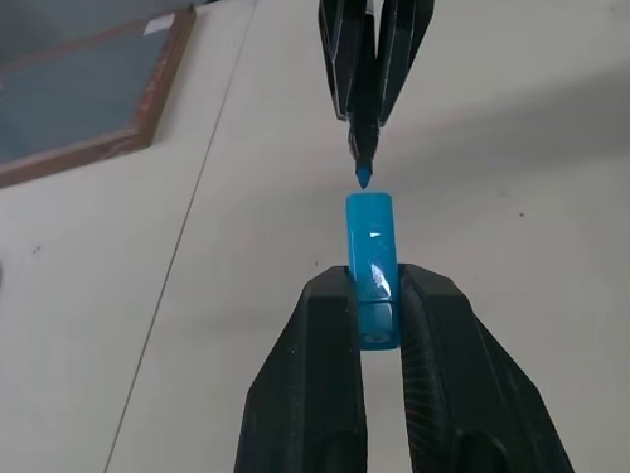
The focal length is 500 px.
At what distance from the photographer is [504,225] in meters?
0.257

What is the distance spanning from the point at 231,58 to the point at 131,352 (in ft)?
1.104

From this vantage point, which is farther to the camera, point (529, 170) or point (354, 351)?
point (529, 170)

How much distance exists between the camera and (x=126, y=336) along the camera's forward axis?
0.287m

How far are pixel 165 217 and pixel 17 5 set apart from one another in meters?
0.850

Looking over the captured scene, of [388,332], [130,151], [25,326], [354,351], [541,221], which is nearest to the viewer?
[354,351]

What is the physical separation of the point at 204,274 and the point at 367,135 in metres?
0.179

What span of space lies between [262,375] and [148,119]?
1.365 feet

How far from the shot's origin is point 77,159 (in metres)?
0.439

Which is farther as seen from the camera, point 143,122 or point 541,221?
point 143,122

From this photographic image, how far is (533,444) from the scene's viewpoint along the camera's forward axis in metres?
0.059

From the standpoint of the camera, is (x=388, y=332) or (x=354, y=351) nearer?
(x=354, y=351)

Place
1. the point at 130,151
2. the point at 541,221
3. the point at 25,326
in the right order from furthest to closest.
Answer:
the point at 130,151
the point at 25,326
the point at 541,221

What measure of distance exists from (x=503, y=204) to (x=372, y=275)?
0.193 meters

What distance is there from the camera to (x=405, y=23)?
0.156 m

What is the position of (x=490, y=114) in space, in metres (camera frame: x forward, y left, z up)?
(0.321, -0.115, 0.080)

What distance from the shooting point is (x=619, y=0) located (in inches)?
14.71

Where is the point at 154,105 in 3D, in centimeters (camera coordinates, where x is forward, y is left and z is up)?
(46.2, 14.7, 12.1)

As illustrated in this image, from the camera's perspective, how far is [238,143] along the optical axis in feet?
1.290

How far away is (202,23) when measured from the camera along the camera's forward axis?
60.6 cm

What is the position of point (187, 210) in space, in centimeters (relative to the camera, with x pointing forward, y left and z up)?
(35.3, 8.9, 1.9)

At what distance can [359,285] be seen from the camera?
0.098 m
